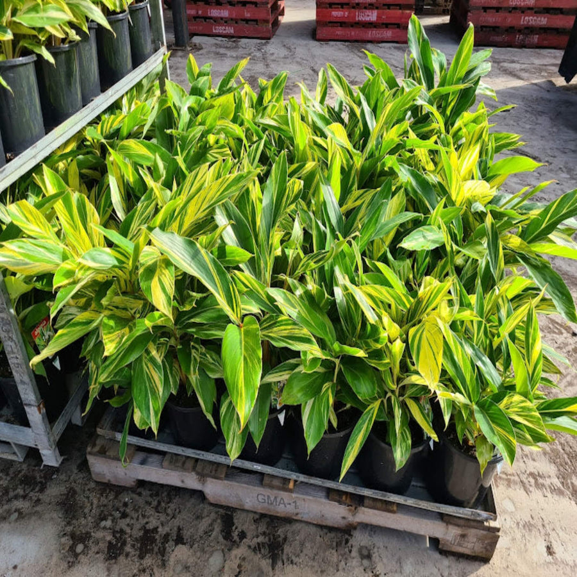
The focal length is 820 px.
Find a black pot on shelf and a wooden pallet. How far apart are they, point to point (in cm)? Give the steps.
Black pot on shelf: pixel (59, 84), depth ≈ 242.2 cm
Wooden pallet: pixel (292, 492), depth ≈ 238.6 cm
Offset across the image ≈ 137.6 cm
Depth offset = 242.2 - 238.6 = 3.6 cm
Distance = √(offset across the image² + depth offset²) = √(137.6² + 3.6²) = 137.6 cm
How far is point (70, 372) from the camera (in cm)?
263.7
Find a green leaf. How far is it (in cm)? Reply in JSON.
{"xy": [242, 365], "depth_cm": 191.3}
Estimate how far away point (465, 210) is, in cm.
246.9
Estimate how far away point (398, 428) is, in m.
2.116
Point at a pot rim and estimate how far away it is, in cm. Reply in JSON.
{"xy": [465, 455], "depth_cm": 221.1}
